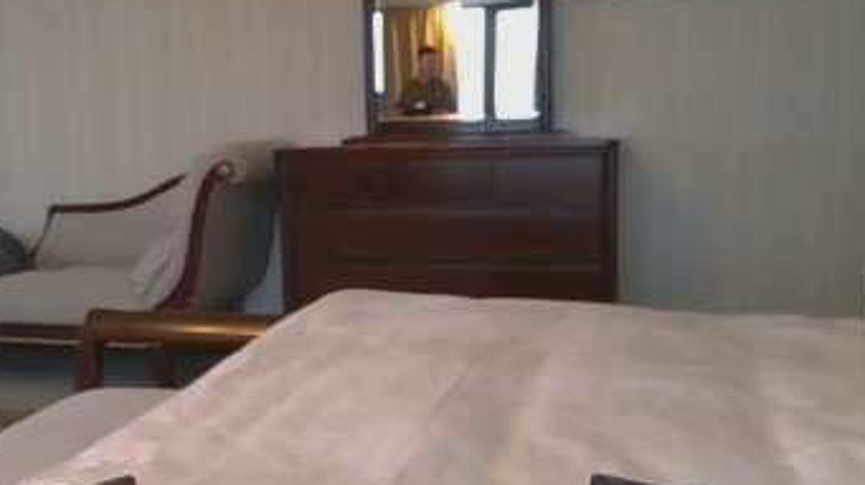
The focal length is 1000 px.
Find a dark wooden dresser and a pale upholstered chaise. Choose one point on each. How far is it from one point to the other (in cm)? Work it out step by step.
Dark wooden dresser: pixel (490, 214), depth ≈ 317.4 cm
Pale upholstered chaise: pixel (186, 242), depth ≈ 321.9 cm
Difference in the image plane ≈ 97.3 cm
Depth difference = 321.9 − 317.4 = 4.5 cm
Total distance = √(difference in the image plane² + depth difference²) = √(97.3² + 4.5²) = 97.4 cm
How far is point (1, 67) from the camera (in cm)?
404.7
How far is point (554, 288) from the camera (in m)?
3.156
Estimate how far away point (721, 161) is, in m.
3.352
